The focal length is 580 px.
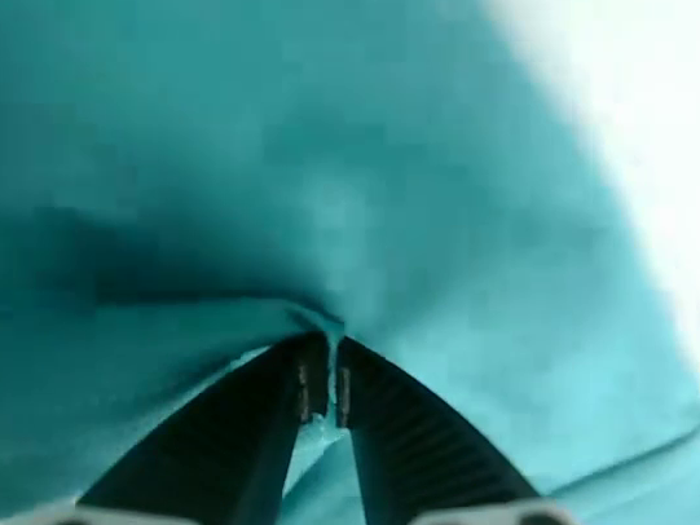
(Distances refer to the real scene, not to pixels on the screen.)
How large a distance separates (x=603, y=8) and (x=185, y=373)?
0.116 meters

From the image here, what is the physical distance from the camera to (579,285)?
0.433 feet

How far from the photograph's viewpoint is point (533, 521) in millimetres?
76

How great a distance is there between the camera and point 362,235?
13.0 cm

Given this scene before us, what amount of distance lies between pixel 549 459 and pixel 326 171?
9.4 centimetres

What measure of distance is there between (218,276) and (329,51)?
55mm

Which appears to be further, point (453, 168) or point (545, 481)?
point (545, 481)

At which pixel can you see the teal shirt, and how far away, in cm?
[255, 153], 12.3 cm

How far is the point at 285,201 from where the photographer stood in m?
0.128

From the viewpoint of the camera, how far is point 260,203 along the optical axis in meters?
0.128

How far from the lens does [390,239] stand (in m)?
0.129

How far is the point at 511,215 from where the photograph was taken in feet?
0.416

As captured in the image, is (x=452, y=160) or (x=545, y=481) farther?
(x=545, y=481)

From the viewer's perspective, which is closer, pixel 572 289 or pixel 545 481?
pixel 572 289

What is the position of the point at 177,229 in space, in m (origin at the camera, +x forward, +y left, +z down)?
(0.130, 0.038, -0.007)

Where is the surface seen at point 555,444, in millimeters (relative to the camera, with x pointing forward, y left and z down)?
(149, -53, 47)

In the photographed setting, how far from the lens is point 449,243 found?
0.129 meters

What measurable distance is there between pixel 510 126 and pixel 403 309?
47 millimetres
